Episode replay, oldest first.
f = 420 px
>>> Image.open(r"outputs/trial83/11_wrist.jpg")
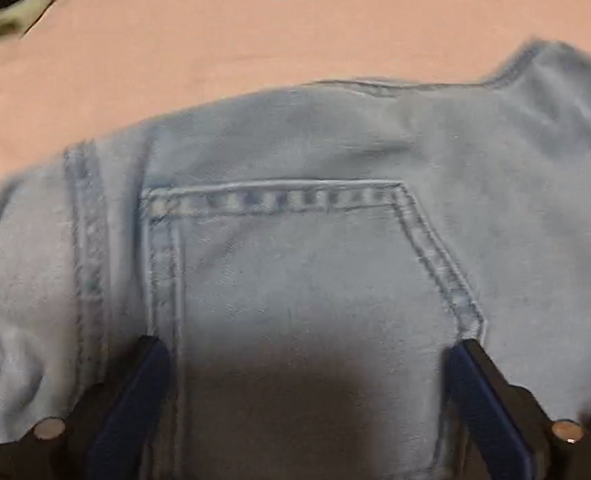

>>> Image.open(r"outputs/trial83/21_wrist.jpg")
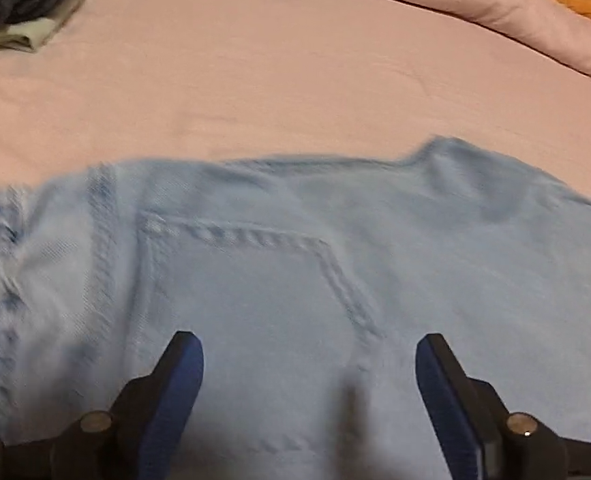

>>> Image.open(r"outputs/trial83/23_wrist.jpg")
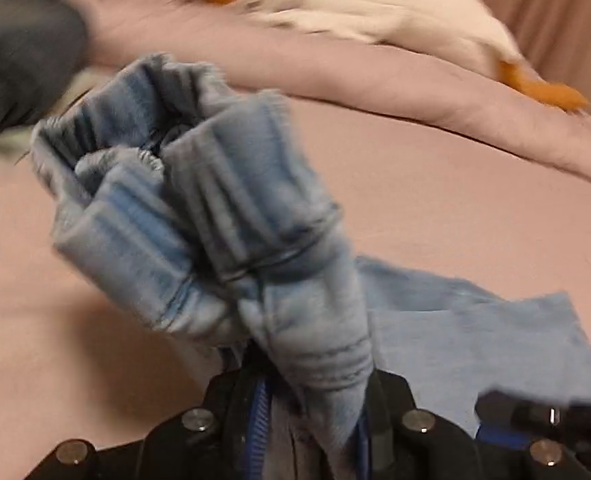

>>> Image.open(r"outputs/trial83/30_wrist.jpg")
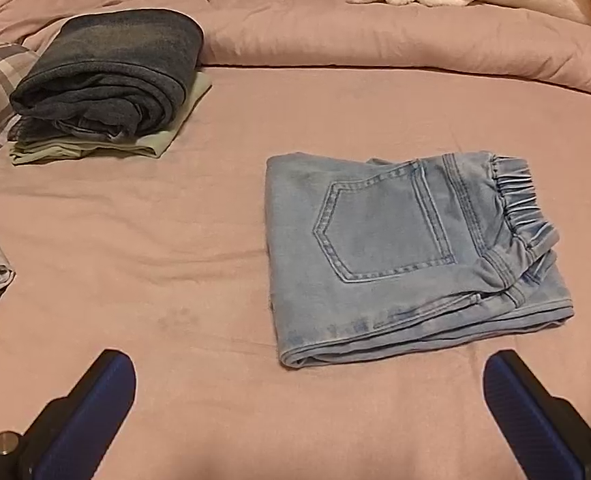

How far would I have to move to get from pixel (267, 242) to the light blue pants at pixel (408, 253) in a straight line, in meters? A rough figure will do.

0.11

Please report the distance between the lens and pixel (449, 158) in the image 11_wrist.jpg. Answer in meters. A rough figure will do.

0.14

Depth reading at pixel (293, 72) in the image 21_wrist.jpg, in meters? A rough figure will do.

0.30

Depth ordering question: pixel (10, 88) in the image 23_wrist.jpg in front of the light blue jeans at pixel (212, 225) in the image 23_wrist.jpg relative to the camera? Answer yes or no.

No.

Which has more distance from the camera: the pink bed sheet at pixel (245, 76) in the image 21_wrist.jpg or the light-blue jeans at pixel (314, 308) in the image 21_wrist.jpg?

pink bed sheet

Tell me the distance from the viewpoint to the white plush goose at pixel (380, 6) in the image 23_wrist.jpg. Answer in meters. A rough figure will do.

0.65

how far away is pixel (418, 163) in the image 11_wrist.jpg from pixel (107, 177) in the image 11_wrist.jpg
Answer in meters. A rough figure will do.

0.10

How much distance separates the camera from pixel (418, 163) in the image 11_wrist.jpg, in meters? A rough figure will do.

0.13

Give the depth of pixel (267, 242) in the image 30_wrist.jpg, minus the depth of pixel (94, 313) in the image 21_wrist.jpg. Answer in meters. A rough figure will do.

0.22

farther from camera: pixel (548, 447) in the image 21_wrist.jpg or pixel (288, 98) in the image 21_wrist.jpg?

pixel (288, 98) in the image 21_wrist.jpg

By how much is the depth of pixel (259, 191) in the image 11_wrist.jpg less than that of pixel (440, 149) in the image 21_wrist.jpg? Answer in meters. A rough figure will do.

0.11

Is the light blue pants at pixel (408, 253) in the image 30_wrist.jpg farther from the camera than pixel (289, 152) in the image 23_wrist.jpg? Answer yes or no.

Yes.

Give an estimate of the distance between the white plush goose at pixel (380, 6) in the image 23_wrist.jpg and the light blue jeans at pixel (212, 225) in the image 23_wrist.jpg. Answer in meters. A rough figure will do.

0.71

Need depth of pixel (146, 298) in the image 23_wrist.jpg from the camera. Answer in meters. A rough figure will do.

0.09

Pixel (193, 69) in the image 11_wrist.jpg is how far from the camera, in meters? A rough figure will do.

0.18

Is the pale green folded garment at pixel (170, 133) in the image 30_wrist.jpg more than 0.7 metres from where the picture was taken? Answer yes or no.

No.

